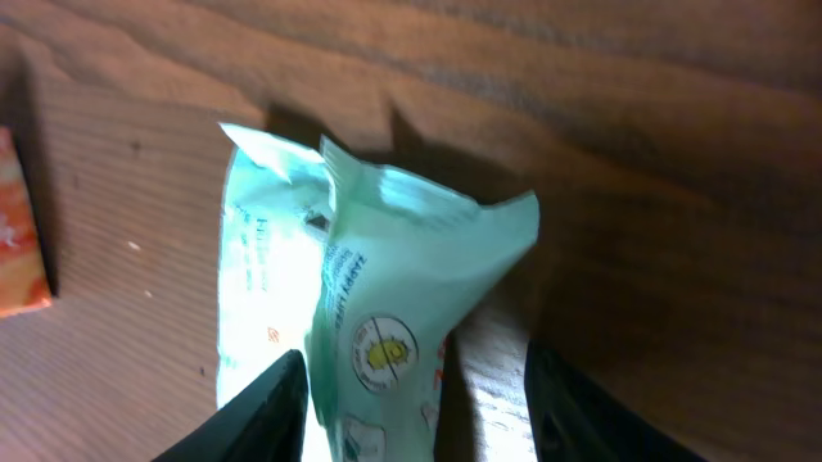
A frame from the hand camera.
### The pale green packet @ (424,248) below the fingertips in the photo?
No.

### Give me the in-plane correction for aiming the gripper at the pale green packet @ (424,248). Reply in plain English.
The horizontal and vertical correction to target the pale green packet @ (424,248) is 0.4 cm to the right and 3.2 cm up.

